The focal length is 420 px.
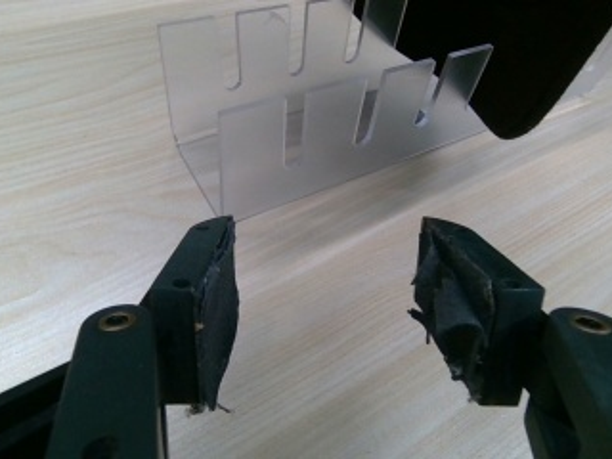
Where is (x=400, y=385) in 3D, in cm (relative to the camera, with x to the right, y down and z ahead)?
(3.8, 6.3, 16.8)

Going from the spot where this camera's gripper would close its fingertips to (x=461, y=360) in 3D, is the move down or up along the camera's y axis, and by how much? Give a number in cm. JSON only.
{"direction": "down", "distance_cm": 1.9}

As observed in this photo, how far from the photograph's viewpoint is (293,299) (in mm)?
186

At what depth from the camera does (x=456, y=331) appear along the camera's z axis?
0.083m

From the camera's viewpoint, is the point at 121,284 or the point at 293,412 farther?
the point at 121,284

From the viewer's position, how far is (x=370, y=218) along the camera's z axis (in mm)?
220

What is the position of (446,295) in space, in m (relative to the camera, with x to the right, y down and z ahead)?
(0.030, 0.014, 0.089)

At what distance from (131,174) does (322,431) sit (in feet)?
0.514

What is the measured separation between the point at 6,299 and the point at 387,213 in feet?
0.594

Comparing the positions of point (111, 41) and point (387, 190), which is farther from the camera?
point (111, 41)

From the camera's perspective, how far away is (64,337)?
0.532 feet

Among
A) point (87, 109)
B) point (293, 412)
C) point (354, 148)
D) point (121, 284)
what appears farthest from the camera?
point (87, 109)

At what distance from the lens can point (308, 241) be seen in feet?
0.676

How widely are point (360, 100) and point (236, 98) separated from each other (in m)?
0.075

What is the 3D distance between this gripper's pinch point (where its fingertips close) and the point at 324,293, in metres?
0.079

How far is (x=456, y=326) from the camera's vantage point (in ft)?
0.270

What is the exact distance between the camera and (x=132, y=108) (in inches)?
9.81

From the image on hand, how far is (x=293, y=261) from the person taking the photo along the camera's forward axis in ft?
0.651

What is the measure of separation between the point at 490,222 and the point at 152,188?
182 millimetres

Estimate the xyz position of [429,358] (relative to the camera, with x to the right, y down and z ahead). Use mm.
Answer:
(52, 55, 177)

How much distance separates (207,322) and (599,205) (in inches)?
10.15

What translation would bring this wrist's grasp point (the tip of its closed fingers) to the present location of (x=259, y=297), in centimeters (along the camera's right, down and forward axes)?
(-2.7, 2.3, 7.1)

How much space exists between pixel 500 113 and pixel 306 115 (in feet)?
0.329

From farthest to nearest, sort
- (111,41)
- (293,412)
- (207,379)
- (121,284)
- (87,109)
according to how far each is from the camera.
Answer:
(111,41) > (87,109) > (121,284) > (293,412) > (207,379)

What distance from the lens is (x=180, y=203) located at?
0.211m

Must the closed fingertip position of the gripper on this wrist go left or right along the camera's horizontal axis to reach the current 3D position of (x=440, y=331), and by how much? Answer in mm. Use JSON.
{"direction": "right", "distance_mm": 22}

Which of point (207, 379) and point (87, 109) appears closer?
point (207, 379)
